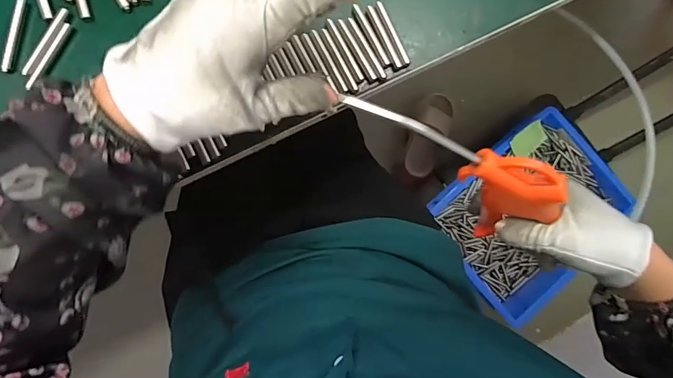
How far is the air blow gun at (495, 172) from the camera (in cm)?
26.5
